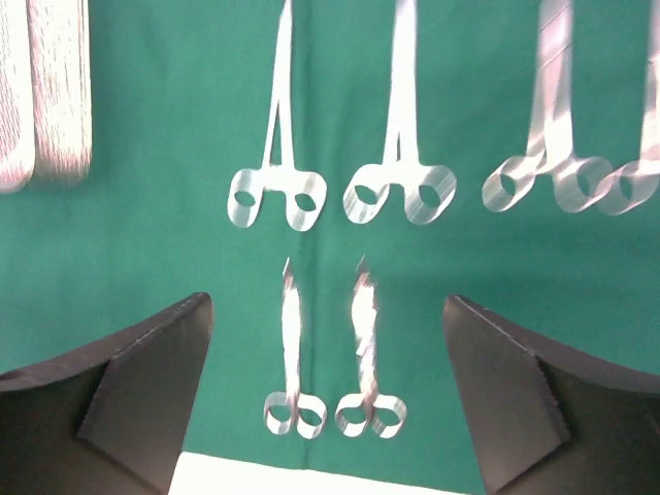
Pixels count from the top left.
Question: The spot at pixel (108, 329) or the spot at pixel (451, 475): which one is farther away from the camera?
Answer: the spot at pixel (108, 329)

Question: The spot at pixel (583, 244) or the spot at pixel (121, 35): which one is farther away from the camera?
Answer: the spot at pixel (121, 35)

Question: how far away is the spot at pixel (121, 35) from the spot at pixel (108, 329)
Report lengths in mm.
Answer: roughly 249 millimeters

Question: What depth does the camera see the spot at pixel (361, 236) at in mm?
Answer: roughly 303 millimeters

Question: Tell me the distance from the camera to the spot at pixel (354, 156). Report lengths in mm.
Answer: roughly 298 millimeters

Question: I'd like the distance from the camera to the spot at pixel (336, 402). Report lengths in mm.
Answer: roughly 320 millimeters

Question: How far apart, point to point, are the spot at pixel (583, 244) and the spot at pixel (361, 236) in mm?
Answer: roughly 151 millimeters

